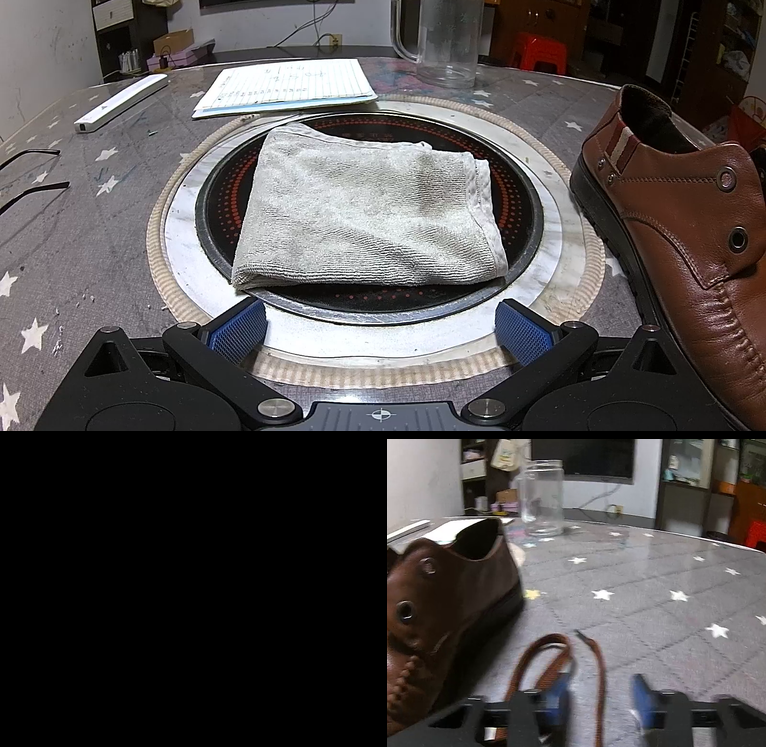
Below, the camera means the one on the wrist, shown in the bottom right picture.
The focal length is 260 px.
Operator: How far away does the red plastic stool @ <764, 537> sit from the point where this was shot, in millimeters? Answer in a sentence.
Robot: The camera is 1601 mm from the red plastic stool @ <764, 537>.
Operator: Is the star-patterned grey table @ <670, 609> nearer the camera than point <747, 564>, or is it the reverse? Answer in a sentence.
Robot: Pretty sure it's the star-patterned grey table @ <670, 609>.
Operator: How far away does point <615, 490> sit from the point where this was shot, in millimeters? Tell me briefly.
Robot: Looks like 2212 mm.
